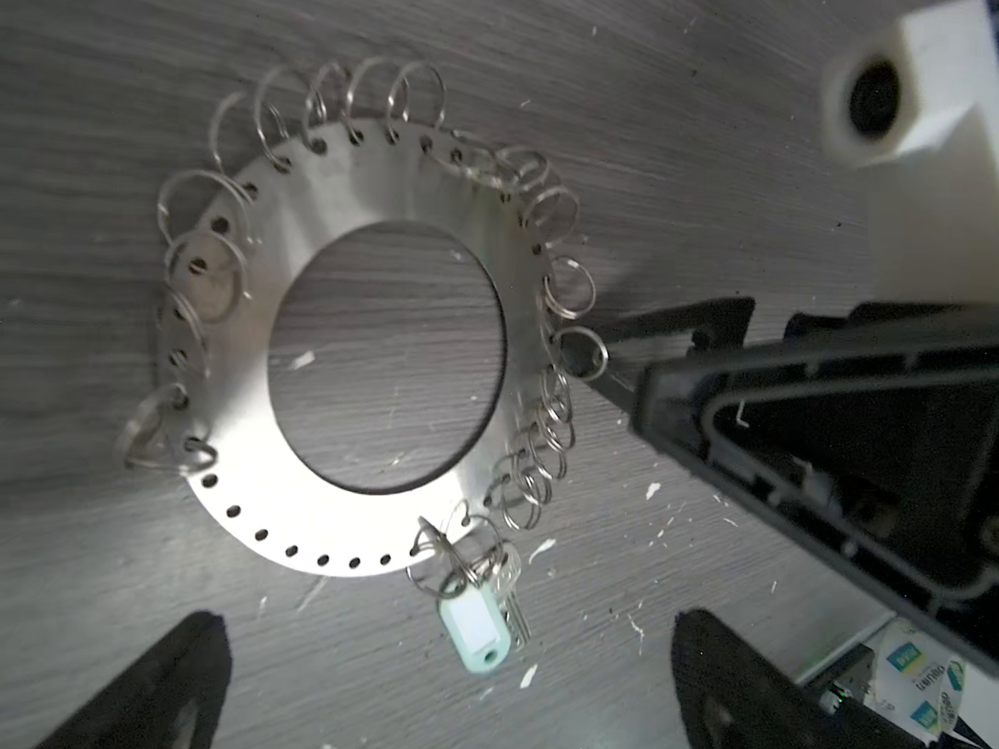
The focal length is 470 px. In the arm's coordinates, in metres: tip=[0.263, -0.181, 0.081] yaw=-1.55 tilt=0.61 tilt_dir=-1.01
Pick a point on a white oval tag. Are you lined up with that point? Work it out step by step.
White oval tag: at (474, 630)
Where the gripper would land if it went straight down: (328, 504)
Offset right in the picture ~ 0.057 m
Offset up in the picture ~ -0.062 m
Picture right, in the arm's axes = (cos(yaw), sin(yaw)) = (cos(-1.55), sin(-1.55)) = (0.021, -1.000)
Picture up, in the arm's axes = (-sin(yaw), cos(yaw)) = (1.000, 0.021)
Move = offset right * picture right + offset up * picture up = 0.057 * (0.021, -1.000) + (-0.062) * (1.000, 0.021) = (-0.061, -0.058) m
Goal = tip + move = (0.263, -0.181) + (-0.061, -0.058) = (0.202, -0.239) m
Distance to move = sqrt((-0.061)**2 + (-0.058)**2) = 0.084 m
Lined up (within 0.02 m)? 0.084 >= 0.02, so no
